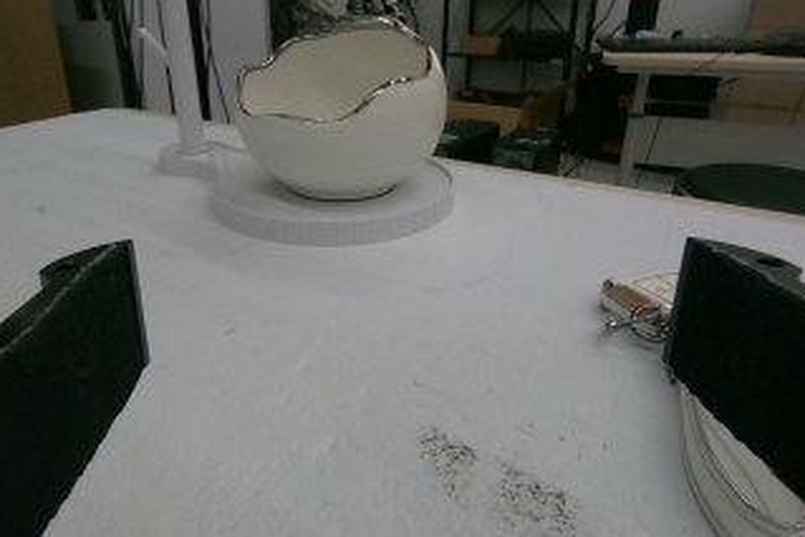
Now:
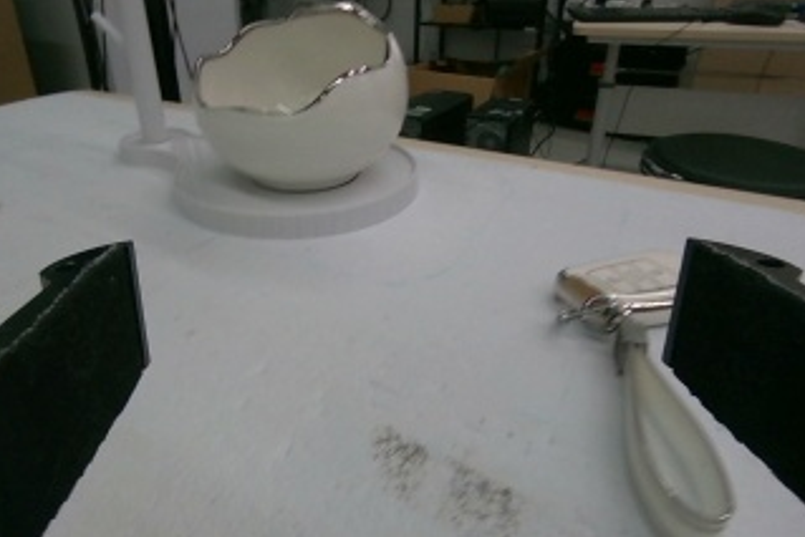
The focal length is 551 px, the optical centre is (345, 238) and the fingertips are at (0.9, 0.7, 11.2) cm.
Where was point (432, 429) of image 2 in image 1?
[480, 431]
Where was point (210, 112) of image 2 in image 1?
[252, 119]
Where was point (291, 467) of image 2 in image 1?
[336, 463]
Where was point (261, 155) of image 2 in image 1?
[300, 162]
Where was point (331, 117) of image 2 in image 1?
[371, 126]
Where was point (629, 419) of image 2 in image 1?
[688, 429]
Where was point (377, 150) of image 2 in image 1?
[414, 162]
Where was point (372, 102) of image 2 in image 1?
[411, 112]
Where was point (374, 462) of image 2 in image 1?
[421, 461]
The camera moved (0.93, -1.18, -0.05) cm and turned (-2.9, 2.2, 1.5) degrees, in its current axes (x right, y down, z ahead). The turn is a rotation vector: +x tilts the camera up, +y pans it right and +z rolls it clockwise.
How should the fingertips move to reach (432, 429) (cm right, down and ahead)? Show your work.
In image 1: (480, 431)
Lens distortion: small
With the camera's turn undone = (480, 431) rotated by (2.9, -2.2, -1.5) degrees = (460, 395)
Shift in y = 395 − 429 = -34 px
Pixels from centre = 395 − 238 = 157 px
Depth = (focal length × move down − pixels from centre × move ahead) ÷ shift = (551 × (-1.18) − 157 × (-0.05)) ÷ (-34) = (-650.18 − (-7.85)) ÷ (-34) = -642.33 ÷ (-34) = 18.9 cm
Right of the camera = (x − centre x) × depth ÷ focal length = (432 − 345) × 18.9 ÷ 551 = 3.0 cm
Down from the camera = (y − centre y) × depth ÷ focal length = (429 − 238) × 18.9 ÷ 551 = 6.6 cm
Offset = (right, down, depth) − fingertips = (3.0, 6.6, 18.9) − (0.9, 0.7, 11.2) = (2.1, 5.9, 7.7) cm
Between the fingers? no
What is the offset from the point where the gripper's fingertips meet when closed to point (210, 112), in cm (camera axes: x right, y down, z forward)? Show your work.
In image 1: (252, 119)
Lens distortion: small
With the camera's turn undone = (252, 119) rotated by (2.9, -2.2, -1.5) degrees = (225, 91)
Shift in y = 91 − 112 = -21 px
Pixels from centre = 91 − 238 = -147 px
Depth = (focal length × move down − pixels from centre × move ahead) ÷ shift = (551 × (-1.18) − (-147) × (-0.05)) ÷ (-21) = (-650.18 − 7.35) ÷ (-21) = -657.53 ÷ (-21) = 31.3 cm
Right of the camera = (x − centre x) × depth ÷ focal length = (210 − 345) × 31.3 ÷ 551 = -7.7 cm
Down from the camera = (y − centre y) × depth ÷ focal length = (112 − 238) × 31.3 ÷ 551 = -7.2 cm
Offset = (right, down, depth) − fingertips = (-7.7, -7.2, 31.3) − (0.9, 0.7, 11.2) = (-8.6, -7.9, 20.1) cm
Between the fingers? no
